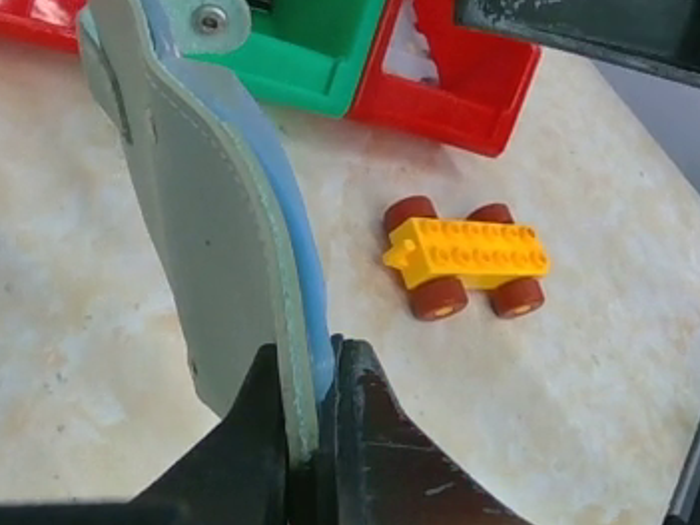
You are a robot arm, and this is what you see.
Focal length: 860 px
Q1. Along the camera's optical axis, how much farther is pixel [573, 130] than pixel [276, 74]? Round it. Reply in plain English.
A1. 25 centimeters more distance.

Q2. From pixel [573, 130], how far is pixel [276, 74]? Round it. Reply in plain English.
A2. Around 32 centimeters.

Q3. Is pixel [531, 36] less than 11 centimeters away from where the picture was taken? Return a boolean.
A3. false

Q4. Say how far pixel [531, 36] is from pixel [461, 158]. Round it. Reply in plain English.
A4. Roughly 31 centimeters.

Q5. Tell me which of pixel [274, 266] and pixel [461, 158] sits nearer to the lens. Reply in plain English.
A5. Should be pixel [274, 266].

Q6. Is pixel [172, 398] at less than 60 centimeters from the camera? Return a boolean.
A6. true

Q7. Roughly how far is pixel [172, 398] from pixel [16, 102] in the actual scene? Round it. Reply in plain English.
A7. Straight line: 14 centimeters.

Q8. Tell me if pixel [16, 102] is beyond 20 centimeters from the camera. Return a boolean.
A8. true

